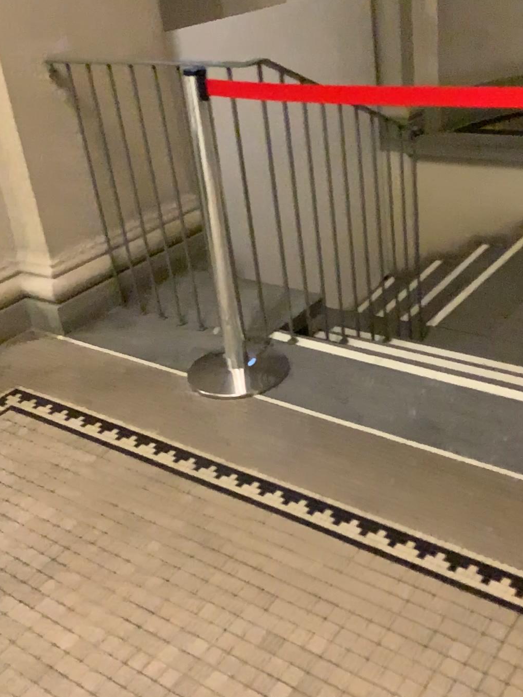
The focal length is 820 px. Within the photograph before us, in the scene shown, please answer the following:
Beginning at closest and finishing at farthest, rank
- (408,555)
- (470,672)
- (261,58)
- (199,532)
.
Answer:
(470,672) < (408,555) < (199,532) < (261,58)

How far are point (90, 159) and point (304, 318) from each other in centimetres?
104

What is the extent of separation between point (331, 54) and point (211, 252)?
8.33 ft

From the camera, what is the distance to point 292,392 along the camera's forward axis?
2642mm

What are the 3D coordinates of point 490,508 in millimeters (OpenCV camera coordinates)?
(574, 401, 2046)

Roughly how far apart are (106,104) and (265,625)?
2.11m

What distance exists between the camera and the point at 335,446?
2.37m

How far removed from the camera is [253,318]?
124 inches

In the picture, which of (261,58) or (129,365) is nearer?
(129,365)

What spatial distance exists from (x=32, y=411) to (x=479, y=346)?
1.98m

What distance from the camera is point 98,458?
2461 mm

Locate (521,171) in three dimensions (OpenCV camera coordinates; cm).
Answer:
(157, -107, 481)

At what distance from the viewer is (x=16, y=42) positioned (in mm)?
2939

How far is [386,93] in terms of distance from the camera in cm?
205

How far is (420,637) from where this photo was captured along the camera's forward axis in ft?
5.67

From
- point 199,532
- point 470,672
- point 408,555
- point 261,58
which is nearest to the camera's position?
point 470,672

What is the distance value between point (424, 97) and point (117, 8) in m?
1.79

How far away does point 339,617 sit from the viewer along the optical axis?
1.80 m

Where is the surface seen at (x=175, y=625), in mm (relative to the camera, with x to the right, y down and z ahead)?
(-186, 607, 1847)

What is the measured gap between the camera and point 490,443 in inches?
89.6

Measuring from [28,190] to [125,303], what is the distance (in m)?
0.62

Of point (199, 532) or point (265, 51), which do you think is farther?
point (265, 51)

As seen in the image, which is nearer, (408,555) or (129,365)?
(408,555)
